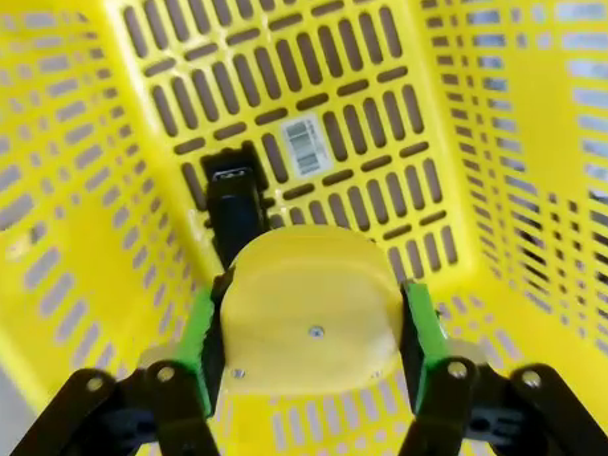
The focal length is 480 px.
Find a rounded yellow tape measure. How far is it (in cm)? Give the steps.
Location: (311, 322)
Endpoints: (220, 310), (402, 310)
Apparent size = 402 - 220 = 182 px
True size ≈ 5.1 cm
Depth = focal length × true size / apparent size = 480 × 5.1 / 182 = 13.5 cm
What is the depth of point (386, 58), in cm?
27.9
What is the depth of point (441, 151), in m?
0.296
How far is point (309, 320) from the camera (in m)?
0.132
